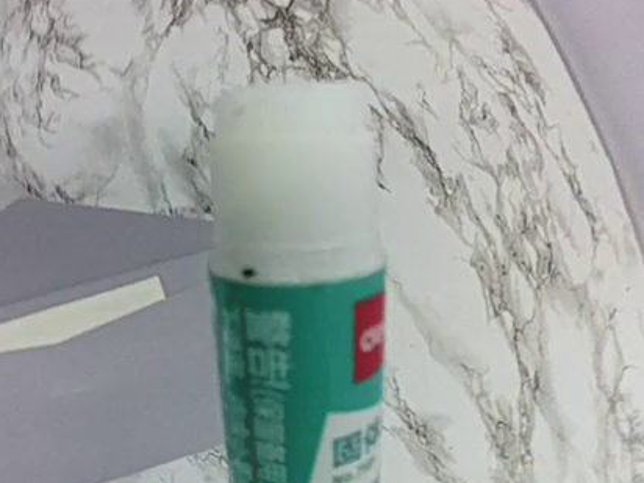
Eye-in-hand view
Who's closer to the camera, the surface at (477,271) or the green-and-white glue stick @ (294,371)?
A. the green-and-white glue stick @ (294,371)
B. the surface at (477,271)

A

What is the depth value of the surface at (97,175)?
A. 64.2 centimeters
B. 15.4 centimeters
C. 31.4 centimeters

C

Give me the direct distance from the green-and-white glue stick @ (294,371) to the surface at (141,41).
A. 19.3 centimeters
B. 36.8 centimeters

B

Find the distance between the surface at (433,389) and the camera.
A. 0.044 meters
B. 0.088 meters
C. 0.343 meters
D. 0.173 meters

C

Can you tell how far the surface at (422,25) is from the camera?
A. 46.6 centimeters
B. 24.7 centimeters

A

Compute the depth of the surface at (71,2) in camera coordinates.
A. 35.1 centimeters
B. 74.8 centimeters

A

